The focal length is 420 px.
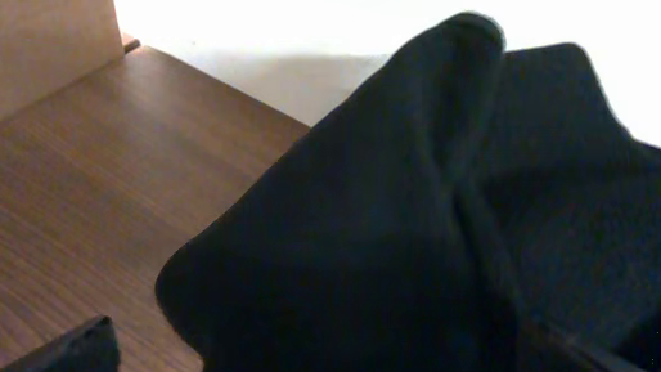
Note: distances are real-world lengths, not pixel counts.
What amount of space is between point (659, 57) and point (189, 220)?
29.6 cm

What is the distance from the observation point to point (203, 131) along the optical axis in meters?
0.347

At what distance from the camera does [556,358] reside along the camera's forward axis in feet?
0.265

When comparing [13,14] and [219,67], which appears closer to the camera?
[13,14]

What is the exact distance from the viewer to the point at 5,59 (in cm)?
30.2

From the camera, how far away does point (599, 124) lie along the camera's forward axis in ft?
0.819

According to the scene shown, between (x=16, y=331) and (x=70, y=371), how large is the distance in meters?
0.199

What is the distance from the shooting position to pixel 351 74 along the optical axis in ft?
1.065

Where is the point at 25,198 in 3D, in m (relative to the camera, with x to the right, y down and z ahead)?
(-0.208, 0.009, 0.276)

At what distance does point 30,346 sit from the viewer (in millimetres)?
219

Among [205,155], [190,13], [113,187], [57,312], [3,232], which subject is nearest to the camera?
[57,312]

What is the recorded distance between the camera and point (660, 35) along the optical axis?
22.0 centimetres

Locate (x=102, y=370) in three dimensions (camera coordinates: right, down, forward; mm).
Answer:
(-49, 39, 87)

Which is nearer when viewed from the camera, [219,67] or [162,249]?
[162,249]

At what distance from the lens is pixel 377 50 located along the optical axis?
302mm

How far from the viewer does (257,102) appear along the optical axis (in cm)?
38.5

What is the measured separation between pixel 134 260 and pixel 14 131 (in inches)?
6.10

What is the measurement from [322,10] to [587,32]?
17.0 centimetres

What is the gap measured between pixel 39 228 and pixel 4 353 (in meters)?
0.080

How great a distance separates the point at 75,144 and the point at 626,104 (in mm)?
375

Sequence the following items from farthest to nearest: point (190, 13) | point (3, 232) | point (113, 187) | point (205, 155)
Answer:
point (190, 13) → point (205, 155) → point (113, 187) → point (3, 232)

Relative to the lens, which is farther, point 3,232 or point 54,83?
point 54,83

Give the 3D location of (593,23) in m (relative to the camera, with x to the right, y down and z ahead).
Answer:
(0.144, -0.089, 0.230)
